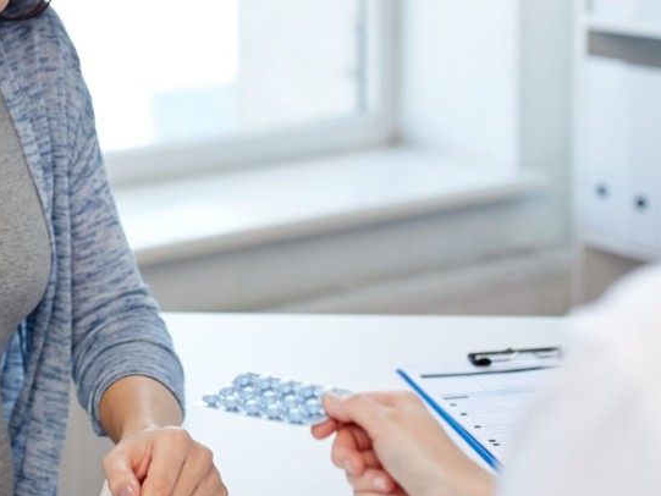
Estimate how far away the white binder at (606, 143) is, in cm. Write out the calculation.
Edges: (602, 58), (602, 247)
Physical span across the view ~ 35.2 cm
Span in the image = 247 - 58 = 189 px
Focal length ~ 1510 px
Distance = focal length * physical span / span in the image = 1510 * 35.2 / 189 = 281.2 cm
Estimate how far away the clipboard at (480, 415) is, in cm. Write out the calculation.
Edges: (397, 370), (554, 370)
Physical span across the view ~ 15.0 cm
Span in the image = 554 - 397 = 157 px
Distance = focal length * physical span / span in the image = 1510 * 15.0 / 157 = 144.3 cm
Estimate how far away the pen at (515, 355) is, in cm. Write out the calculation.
Edges: (467, 359), (564, 351)
Physical span across the view ~ 10.0 cm
Span in the image = sqrt((564 - 467)**2 + (359 - 351)**2) = 97 px
Distance = focal length * physical span / span in the image = 1510 * 10.0 / 97 = 155.7 cm
